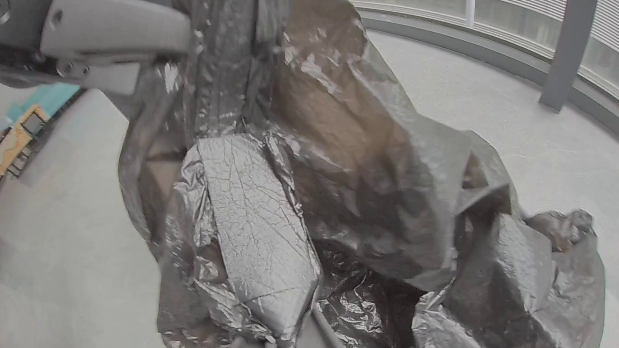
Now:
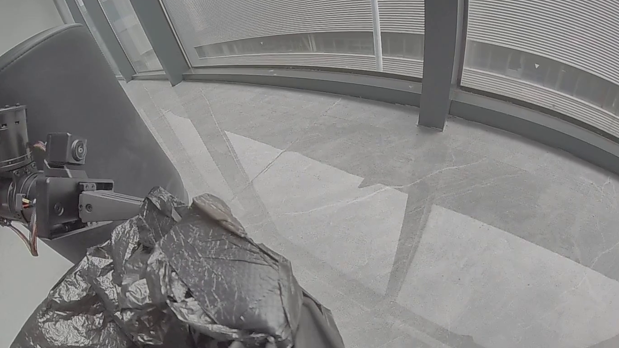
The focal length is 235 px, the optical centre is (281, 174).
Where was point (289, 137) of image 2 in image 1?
[413, 86]
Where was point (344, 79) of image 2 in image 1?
[467, 39]
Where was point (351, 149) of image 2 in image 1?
[478, 110]
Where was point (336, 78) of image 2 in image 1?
[458, 35]
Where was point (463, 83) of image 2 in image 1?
[579, 73]
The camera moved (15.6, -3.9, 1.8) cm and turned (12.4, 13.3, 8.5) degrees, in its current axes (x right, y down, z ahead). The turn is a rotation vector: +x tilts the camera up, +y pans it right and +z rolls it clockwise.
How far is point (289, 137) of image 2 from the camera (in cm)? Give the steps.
Same point in image 1: (413, 86)
Lens distortion: too large to triangulate
Estimated depth ≈ 62.2 cm
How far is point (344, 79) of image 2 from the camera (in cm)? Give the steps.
Same point in image 1: (467, 39)
Lens distortion: too large to triangulate
Estimated depth ≈ 69.4 cm
